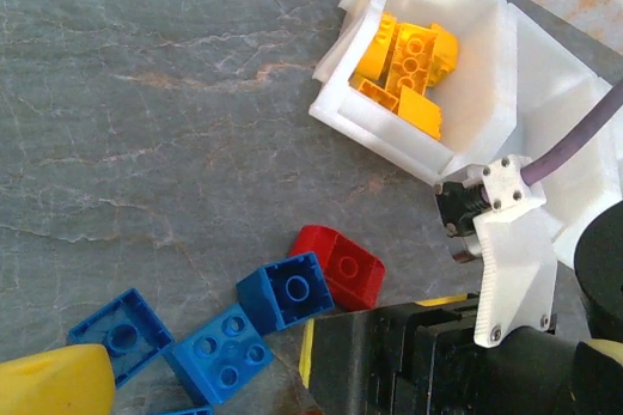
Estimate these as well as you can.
claw tip to the red lego at <353, 272> distance: 7.6 inches
which closer to hand, the blue lego at <132, 334> or the yellow lego at <416, 110>: The blue lego
axial distance tip to the blue brick at <286, 292>: 4.8 inches
TCP lateral offset to the blue brick at <286, 292>: 1.0 inches to the left
